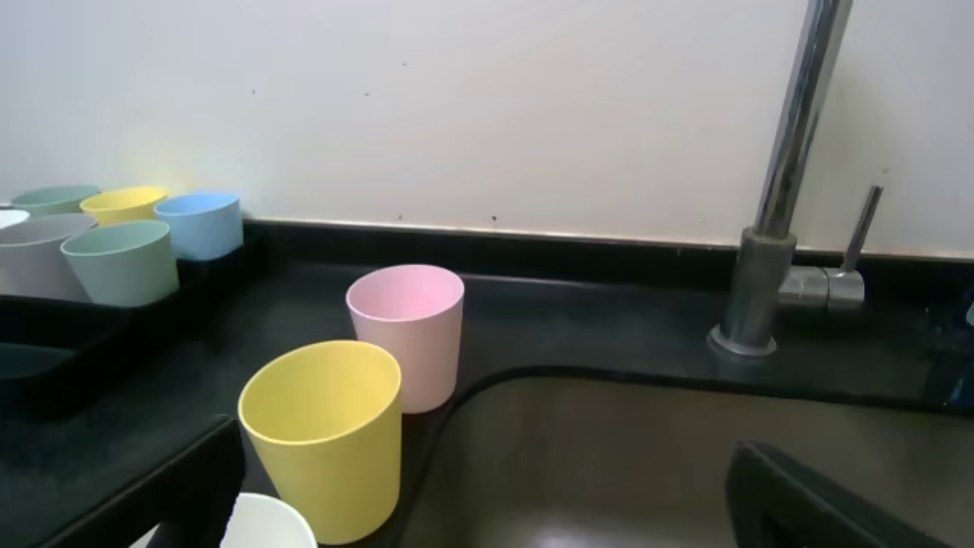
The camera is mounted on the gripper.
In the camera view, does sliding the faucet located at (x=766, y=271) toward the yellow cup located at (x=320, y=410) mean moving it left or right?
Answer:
Left.
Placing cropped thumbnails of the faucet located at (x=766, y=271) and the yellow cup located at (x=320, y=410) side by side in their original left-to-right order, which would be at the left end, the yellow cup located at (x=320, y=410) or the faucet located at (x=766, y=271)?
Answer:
The yellow cup.
